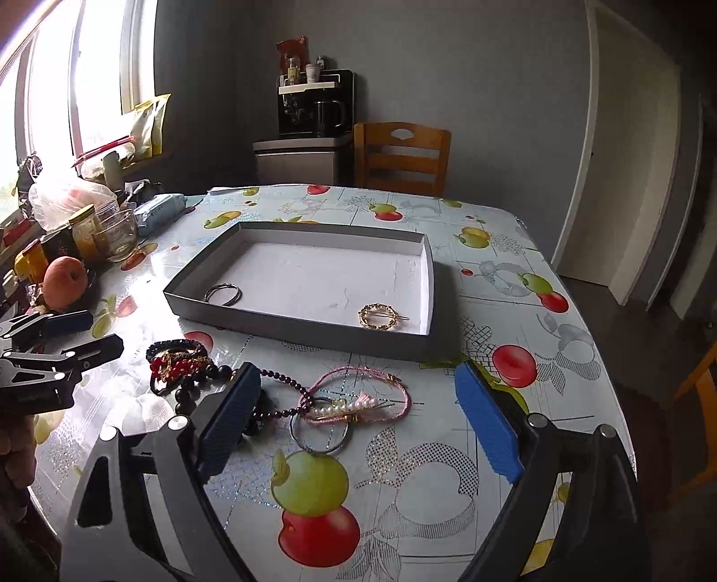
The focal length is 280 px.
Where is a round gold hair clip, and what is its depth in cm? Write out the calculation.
Pixel: (377, 310)
Edges: (359, 316), (403, 316)
Size in pixels = 403 - 359 = 44 px
Real size ≈ 4.6 cm
Distance = focal length * real size / size in pixels = 280 * 4.6 / 44 = 29.3 cm
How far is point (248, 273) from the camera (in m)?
0.359
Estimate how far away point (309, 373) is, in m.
0.239
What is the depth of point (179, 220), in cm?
53.5
